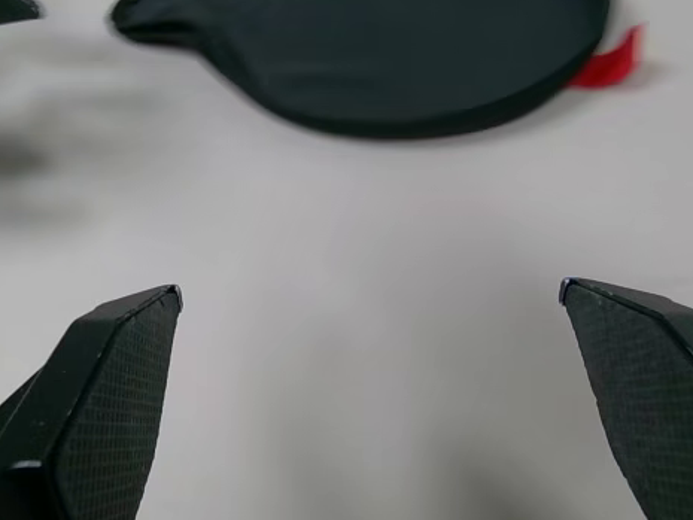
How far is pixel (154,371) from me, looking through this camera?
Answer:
around 8.9 centimetres
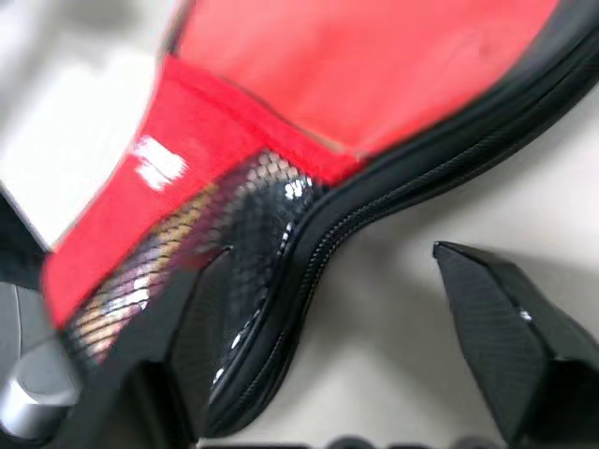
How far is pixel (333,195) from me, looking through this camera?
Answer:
around 10.7 centimetres
